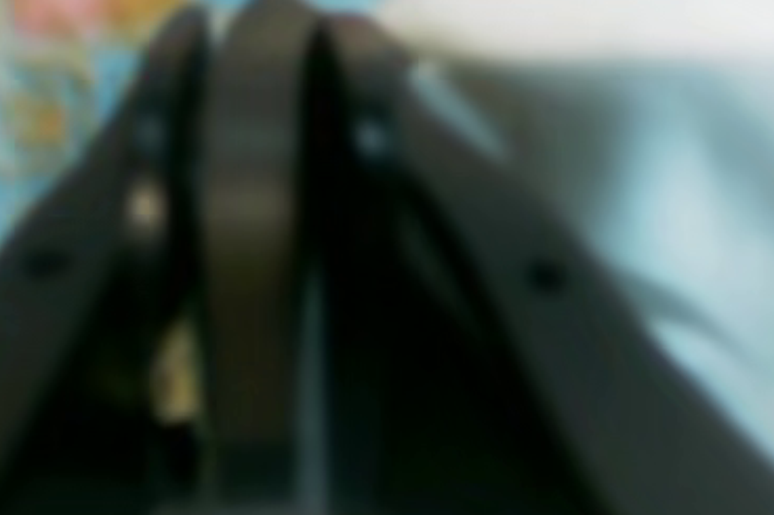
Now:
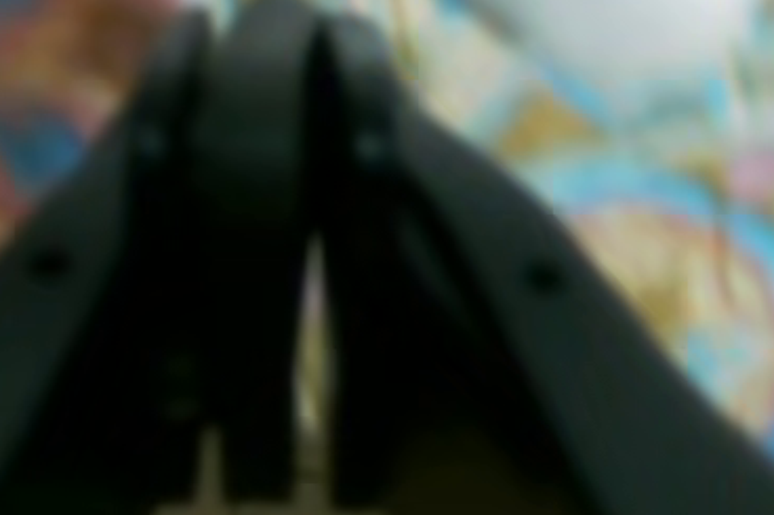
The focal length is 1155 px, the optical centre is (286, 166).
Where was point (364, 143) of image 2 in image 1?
on the gripper
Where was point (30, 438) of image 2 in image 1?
on the gripper
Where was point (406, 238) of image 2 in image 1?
on the gripper
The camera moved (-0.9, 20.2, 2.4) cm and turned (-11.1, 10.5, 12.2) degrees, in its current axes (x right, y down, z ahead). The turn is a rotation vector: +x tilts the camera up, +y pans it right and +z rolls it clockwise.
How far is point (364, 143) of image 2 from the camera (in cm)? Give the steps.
Match in image 1: it moves with the camera, so can't triangulate
Depth by eye: about 9.5 cm
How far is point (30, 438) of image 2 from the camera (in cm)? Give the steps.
Match in image 1: it moves with the camera, so can't triangulate
Depth by eye: about 6.8 cm
